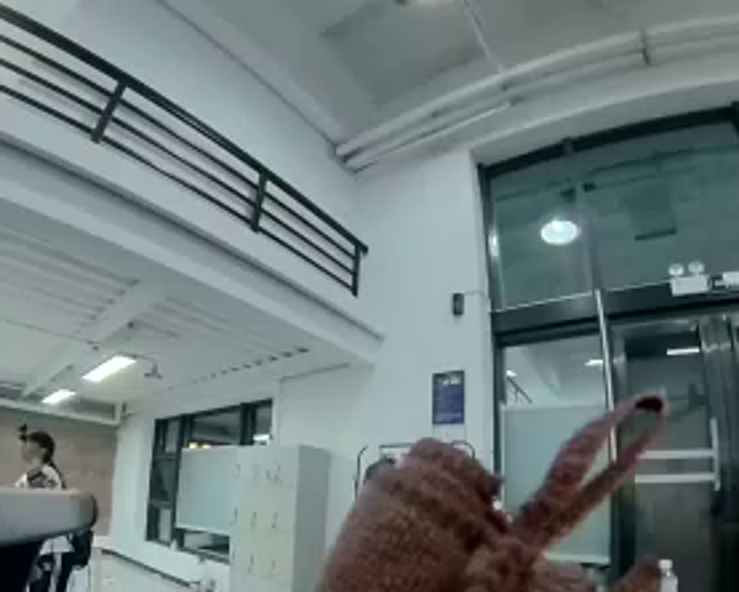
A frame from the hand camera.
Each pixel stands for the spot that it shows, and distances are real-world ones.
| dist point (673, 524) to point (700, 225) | 2.355 metres |
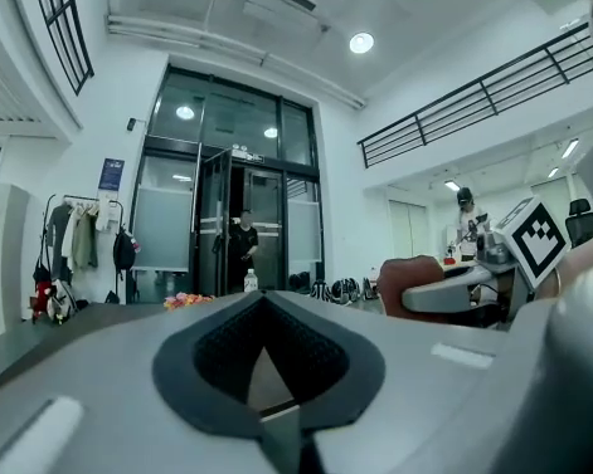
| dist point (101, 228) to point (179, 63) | 3.334 metres |
